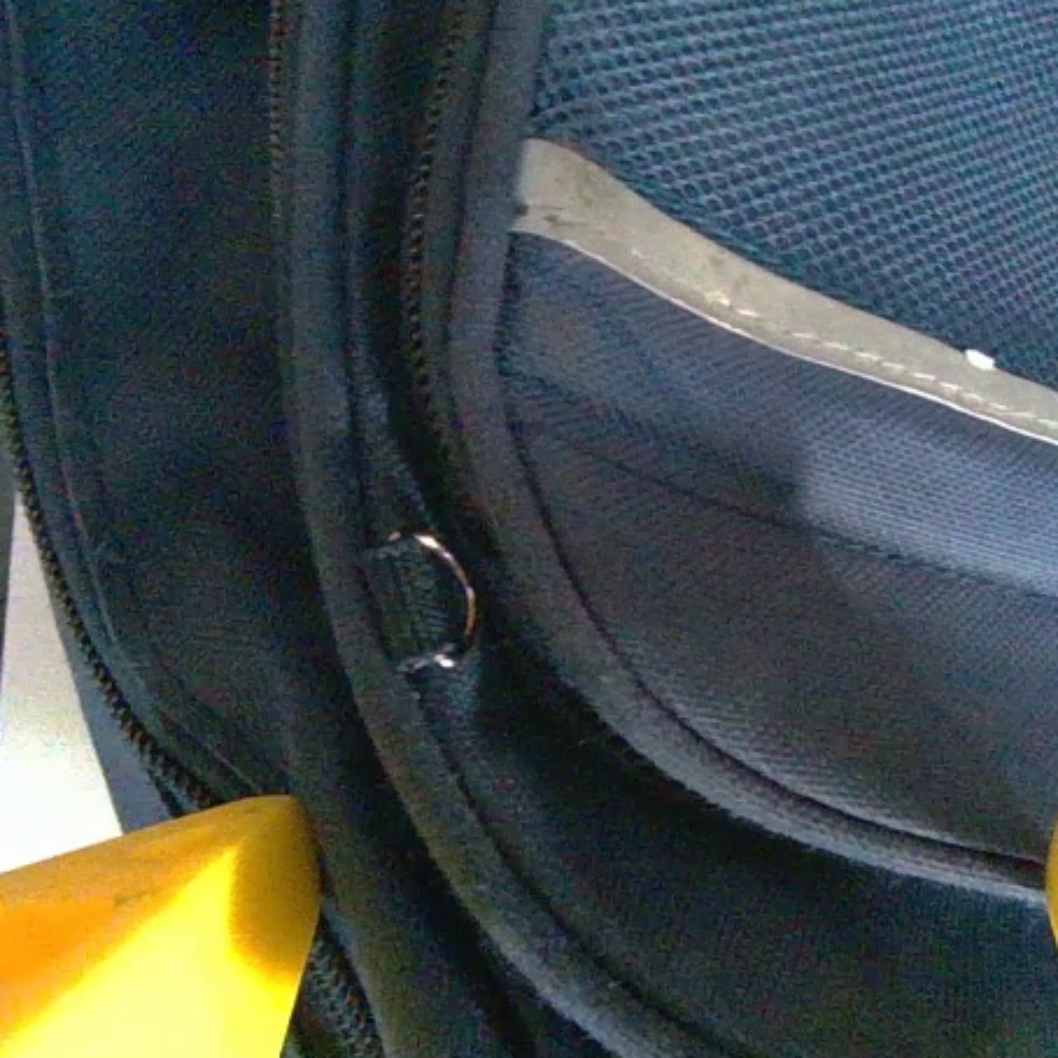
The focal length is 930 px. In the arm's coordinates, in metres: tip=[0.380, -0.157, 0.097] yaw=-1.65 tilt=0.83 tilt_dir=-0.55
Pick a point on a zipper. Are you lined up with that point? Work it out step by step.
Zipper: pixel (332, 982)
Going straight down, the gripper lands at: (663, 843)
Gap right in the picture ≈ -0.030 m
Gap up in the picture ≈ -0.014 m
Picture right, in the arm's axes = (cos(yaw), sin(yaw)) = (cos(-1.65), sin(-1.65)) = (-0.079, -0.997)
Picture up, in the arm's axes = (-sin(yaw), cos(yaw)) = (0.997, -0.079)
Move = gap right · picture right + gap up · picture up = -0.030 · (-0.079, -0.997) + (-0.014) · (0.997, -0.079) = (-0.012, 0.031) m
Goal = tip + move = (0.380, -0.157) + (-0.012, 0.031) = (0.368, -0.126) m
Length of the move = √((-0.012)² + 0.031²) = 0.033 m
Lined up (within 0.02 m)? 0.033 ≥ 0.02, so no
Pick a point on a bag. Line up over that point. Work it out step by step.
Bag: pixel (683, 434)
Going straight down, the gripper lands at: (663, 843)
Gap right in the picture ≈ 0.000 m
Gap up in the picture ≈ 0.043 m
Picture right, in the arm's axes = (cos(yaw), sin(yaw)) = (cos(-1.65), sin(-1.65)) = (-0.079, -0.997)
Picture up, in the arm's axes = (-sin(yaw), cos(yaw)) = (0.997, -0.079)
Move = gap right · picture right + gap up · picture up = 0.000 · (-0.079, -0.997) + 0.043 · (0.997, -0.079) = (0.043, -0.003) m
Goal = tip + move = (0.380, -0.157) + (0.043, -0.003) = (0.423, -0.160) m
Length of the move = √(0.043² + (-0.003)²) = 0.043 m
Lined up before moving (within 0.02 m)? 0.043 ≥ 0.02, so no
